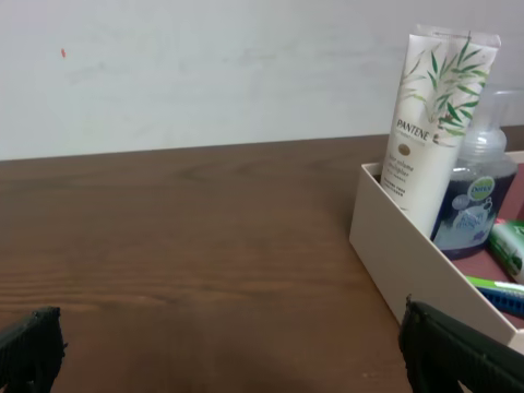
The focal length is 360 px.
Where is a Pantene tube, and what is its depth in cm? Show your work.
Position in the image: (451, 55)
Edge pixels: (396, 202), (458, 31)
Size in the image = sqrt((458 - 396)**2 + (202 - 31)**2) = 182 px
Actual size ~ 12.7 cm
Distance from the camera = focal length * actual size / size in the image = 360 * 12.7 / 182 = 25.1 cm
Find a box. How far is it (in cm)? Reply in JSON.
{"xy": [412, 271], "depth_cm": 25.9}
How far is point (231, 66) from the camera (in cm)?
54.7
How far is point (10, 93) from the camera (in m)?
0.548
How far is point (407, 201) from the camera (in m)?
0.282
